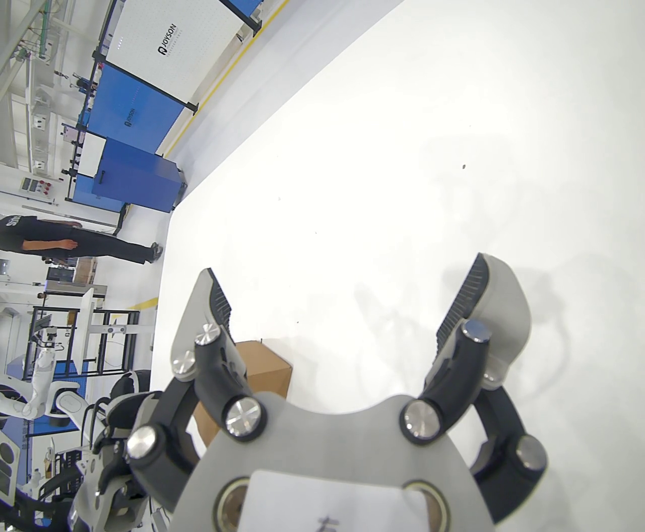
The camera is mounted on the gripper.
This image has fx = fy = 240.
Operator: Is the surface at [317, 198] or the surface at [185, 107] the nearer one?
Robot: The surface at [317, 198]
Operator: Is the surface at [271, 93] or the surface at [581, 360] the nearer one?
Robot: The surface at [581, 360]
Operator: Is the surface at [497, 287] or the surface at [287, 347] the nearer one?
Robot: The surface at [497, 287]
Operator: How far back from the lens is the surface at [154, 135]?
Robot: 349.5 centimetres
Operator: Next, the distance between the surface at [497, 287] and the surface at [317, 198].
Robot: 26.1 centimetres
